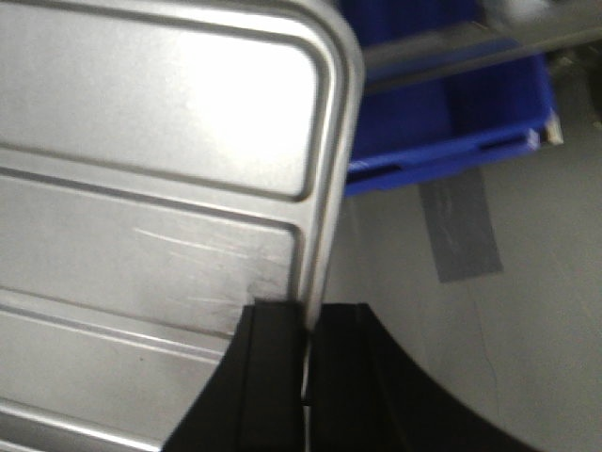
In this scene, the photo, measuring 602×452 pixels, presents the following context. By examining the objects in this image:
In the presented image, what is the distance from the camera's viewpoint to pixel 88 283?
134 mm

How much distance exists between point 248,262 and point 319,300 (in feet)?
0.070

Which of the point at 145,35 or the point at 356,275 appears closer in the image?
the point at 145,35

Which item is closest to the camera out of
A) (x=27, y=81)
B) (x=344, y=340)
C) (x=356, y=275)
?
(x=344, y=340)

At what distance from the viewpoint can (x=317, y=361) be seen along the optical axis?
0.090 m

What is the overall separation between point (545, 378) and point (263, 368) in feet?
3.330

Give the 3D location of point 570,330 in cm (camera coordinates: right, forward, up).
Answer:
(53.4, 93.1, -23.8)

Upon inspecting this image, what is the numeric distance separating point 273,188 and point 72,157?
0.177ft

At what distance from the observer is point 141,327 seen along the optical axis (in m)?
0.135

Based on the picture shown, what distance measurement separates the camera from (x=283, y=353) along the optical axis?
9.2cm

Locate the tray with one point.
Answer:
(161,188)

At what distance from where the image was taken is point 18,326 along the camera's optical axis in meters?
0.143

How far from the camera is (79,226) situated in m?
0.129

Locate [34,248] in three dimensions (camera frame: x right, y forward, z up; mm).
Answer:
(-76, 134, -11)

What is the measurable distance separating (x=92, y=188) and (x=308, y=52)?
0.219 feet

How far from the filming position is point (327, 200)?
0.387 ft

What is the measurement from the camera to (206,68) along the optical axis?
0.118 m

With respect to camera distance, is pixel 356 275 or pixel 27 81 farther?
pixel 356 275
